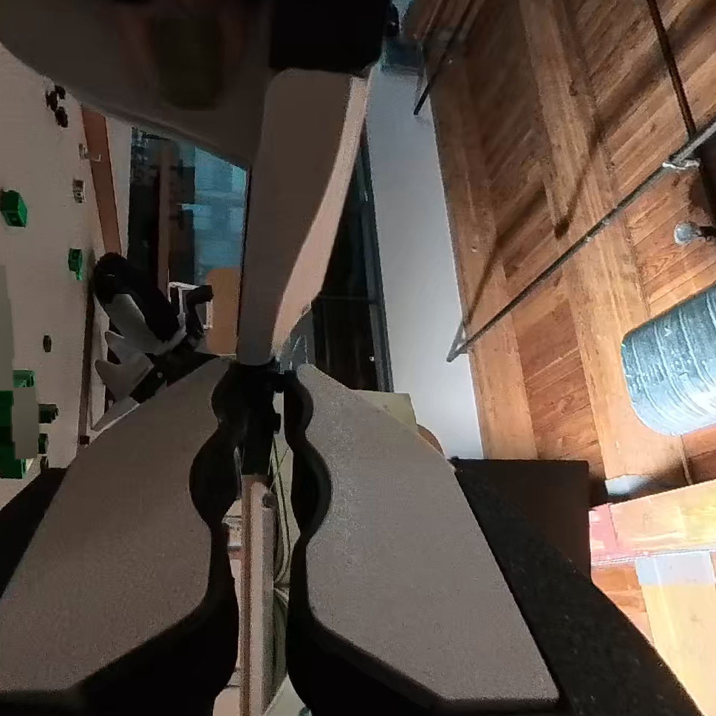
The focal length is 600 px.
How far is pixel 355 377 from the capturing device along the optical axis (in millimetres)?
4669

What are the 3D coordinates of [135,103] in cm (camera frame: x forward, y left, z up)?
(9.9, 3.8, 4.2)

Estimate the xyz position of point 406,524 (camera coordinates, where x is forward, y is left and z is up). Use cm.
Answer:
(8.4, -0.6, -2.4)

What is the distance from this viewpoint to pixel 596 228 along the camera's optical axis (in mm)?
3294

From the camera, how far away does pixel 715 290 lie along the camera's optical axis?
229.7 centimetres

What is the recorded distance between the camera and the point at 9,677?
56 millimetres

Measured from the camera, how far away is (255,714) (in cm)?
47.3

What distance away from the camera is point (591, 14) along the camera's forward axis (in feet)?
14.439

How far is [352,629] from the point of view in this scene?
0.222 feet

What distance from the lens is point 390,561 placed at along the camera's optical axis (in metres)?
0.078

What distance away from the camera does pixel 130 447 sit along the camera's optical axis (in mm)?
92
